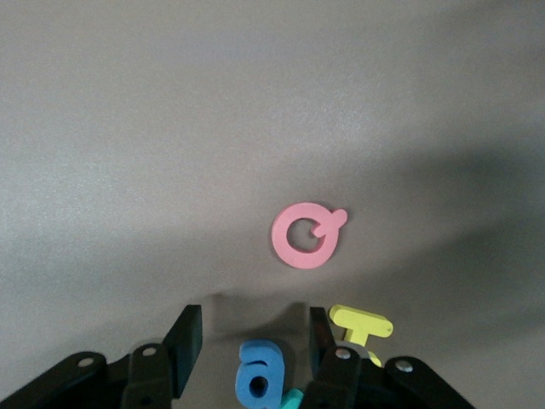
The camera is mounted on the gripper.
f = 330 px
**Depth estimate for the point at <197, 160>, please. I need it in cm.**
About 16.3 cm.

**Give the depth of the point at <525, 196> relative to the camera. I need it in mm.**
175 mm, roughly.

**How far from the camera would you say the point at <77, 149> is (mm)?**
Roughly 159 mm.

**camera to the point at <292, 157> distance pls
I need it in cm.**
16.6 cm from the camera.

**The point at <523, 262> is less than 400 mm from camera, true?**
Yep

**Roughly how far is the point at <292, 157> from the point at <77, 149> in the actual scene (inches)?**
About 4.1 in, straight-line.

